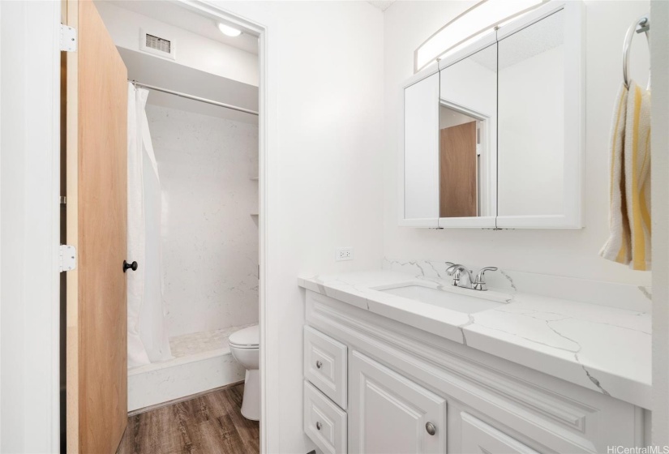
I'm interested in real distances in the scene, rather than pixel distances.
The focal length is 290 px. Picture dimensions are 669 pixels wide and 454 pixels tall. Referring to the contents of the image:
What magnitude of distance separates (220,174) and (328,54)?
1.62 m

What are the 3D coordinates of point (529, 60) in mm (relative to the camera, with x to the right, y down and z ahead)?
(738, -630, 1109)

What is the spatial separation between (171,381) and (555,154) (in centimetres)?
243

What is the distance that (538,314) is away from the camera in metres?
0.89

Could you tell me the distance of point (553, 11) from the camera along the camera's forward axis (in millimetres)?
1034

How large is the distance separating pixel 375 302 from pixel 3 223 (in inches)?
41.5

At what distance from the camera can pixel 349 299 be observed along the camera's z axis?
1150mm

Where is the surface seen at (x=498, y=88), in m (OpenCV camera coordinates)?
(0.67, -0.56, 1.20)

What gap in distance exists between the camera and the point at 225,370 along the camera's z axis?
2.13 meters

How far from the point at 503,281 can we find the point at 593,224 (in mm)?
386

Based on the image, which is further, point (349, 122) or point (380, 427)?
point (349, 122)

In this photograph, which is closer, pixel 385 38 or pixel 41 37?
pixel 41 37

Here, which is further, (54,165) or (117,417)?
(117,417)

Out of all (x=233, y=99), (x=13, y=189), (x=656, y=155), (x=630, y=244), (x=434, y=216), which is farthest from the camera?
(x=233, y=99)

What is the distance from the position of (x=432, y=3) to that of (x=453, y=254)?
1307 mm

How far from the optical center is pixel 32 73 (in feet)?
2.83

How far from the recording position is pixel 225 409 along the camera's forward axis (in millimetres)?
1878

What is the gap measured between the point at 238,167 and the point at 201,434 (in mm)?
2127

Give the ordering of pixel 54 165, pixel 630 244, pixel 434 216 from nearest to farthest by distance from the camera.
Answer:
pixel 630 244 → pixel 54 165 → pixel 434 216

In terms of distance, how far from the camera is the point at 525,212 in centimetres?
112

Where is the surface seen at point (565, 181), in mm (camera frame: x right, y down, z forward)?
(796, -158, 1012)

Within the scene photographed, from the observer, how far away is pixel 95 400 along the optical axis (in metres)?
1.23

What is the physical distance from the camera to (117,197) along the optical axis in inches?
58.0
